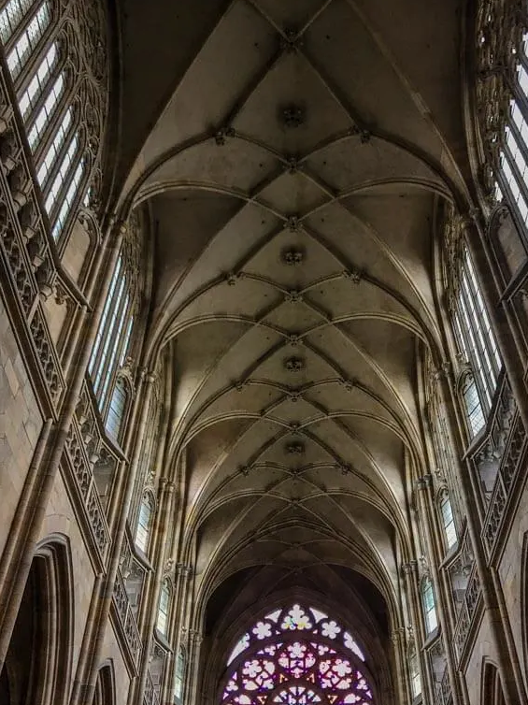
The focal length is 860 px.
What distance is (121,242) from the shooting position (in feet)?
53.4

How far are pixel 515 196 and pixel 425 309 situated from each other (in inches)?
221

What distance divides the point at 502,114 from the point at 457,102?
8.23 feet

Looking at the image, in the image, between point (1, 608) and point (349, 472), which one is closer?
point (1, 608)

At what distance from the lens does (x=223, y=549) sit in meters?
27.3

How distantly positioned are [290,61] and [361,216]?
4.07 m

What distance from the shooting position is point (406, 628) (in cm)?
2425

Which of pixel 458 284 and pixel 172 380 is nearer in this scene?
pixel 458 284

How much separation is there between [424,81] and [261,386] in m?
9.82

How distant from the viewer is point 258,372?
23.7 metres

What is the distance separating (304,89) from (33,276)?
9.04 m

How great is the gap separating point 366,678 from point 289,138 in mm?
17265

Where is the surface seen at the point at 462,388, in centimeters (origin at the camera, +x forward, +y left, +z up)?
(1801, -420, -76)

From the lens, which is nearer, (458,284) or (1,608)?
(1,608)

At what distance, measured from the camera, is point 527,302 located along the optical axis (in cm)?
1339

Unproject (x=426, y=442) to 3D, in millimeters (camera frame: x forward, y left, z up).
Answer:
(21739, -4163, -2309)

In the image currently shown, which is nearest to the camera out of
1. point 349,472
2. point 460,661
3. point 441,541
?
point 460,661

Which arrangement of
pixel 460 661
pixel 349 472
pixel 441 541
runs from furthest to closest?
1. pixel 349 472
2. pixel 441 541
3. pixel 460 661

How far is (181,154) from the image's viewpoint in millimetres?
18422

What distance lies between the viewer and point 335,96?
18.3 meters

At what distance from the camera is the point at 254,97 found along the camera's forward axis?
1851 cm

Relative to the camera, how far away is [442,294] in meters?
19.8

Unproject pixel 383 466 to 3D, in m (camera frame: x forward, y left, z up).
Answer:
(25.01, -3.52, -3.34)
